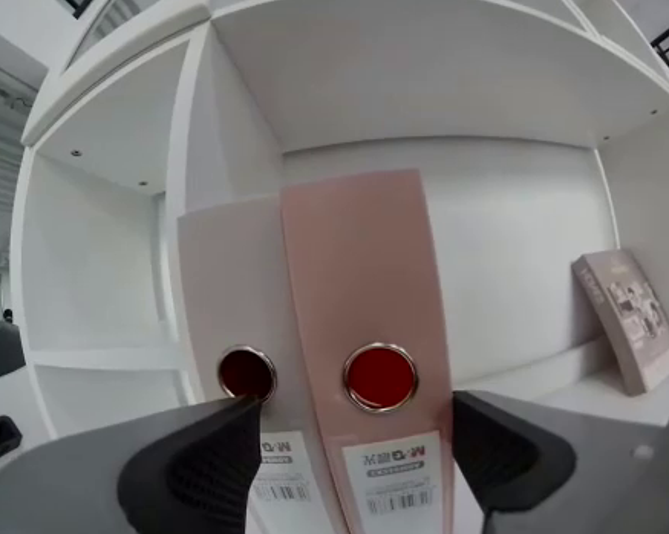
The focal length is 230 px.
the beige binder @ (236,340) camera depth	0.10 m
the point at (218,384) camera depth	0.10 m
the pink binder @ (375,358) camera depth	0.09 m
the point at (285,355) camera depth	0.10 m
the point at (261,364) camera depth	0.10 m
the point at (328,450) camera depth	0.09 m
